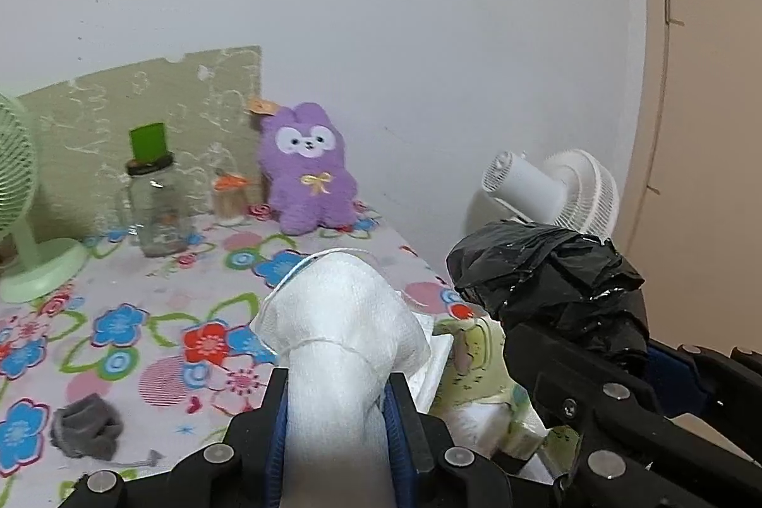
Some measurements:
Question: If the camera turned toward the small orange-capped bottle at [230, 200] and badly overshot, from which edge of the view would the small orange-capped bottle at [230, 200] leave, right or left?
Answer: right

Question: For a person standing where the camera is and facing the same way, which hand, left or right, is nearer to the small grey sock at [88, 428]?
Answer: left

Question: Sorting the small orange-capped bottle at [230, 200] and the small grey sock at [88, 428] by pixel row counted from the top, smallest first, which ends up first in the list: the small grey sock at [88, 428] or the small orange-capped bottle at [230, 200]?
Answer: the small orange-capped bottle

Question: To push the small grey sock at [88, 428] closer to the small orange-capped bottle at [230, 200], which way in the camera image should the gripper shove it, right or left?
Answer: right

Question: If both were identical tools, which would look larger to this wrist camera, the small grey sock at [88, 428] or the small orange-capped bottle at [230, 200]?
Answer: the small grey sock

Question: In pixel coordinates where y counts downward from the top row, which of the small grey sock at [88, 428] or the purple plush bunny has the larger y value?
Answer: the small grey sock

